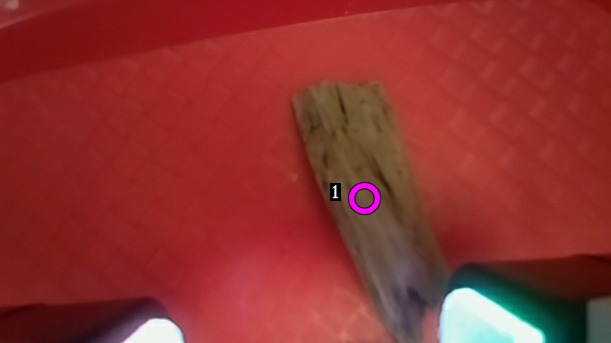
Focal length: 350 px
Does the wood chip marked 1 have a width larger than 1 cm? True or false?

true

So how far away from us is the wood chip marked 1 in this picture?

Maybe 7.5 cm.

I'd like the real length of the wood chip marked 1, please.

Probably 6.2 cm.

